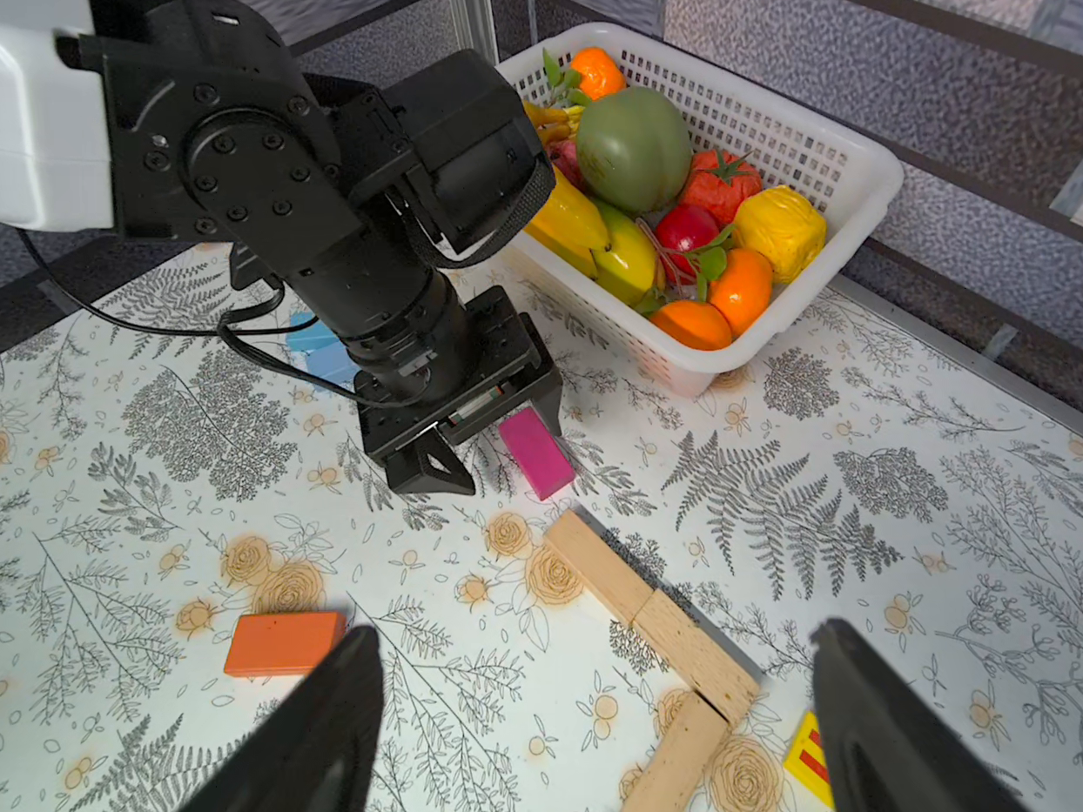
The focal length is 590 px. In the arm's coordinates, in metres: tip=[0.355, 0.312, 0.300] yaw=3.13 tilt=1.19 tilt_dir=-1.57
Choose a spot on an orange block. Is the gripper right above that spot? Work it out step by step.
Orange block: pixel (279, 646)
Where the gripper would land: (601, 808)
Offset right in the picture ≈ -0.192 m
Offset up in the picture ≈ 0.069 m
Picture right, in the arm's axes = (cos(yaw), sin(yaw)) = (cos(3.13), sin(3.13)) = (-1.000, 0.012)
Picture up, in the arm's axes = (-sin(yaw), cos(yaw)) = (-0.012, -1.000)
Move = offset right * picture right + offset up * picture up = -0.192 * (-1.000, 0.012) + 0.069 * (-0.012, -1.000) = (0.191, -0.071) m
Goal = tip + move = (0.355, 0.312) + (0.191, -0.071) = (0.546, 0.241) m
Distance to move = sqrt(0.191^2 + (-0.071)^2) = 0.204 m
Lined up (within 0.02 m)? 0.204 >= 0.02, so no
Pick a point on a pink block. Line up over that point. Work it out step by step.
Pink block: pixel (545, 475)
Where the gripper would land: (601, 808)
Offset right in the picture ≈ -0.036 m
Offset up in the picture ≈ 0.161 m
Picture right, in the arm's axes = (cos(yaw), sin(yaw)) = (cos(3.13), sin(3.13)) = (-1.000, 0.012)
Picture up, in the arm's axes = (-sin(yaw), cos(yaw)) = (-0.012, -1.000)
Move = offset right * picture right + offset up * picture up = -0.036 * (-1.000, 0.012) + 0.161 * (-0.012, -1.000) = (0.034, -0.161) m
Goal = tip + move = (0.355, 0.312) + (0.034, -0.161) = (0.389, 0.151) m
Distance to move = sqrt(0.034^2 + (-0.161)^2) = 0.165 m
Lined up already (within 0.02 m)? 0.165 >= 0.02, so no
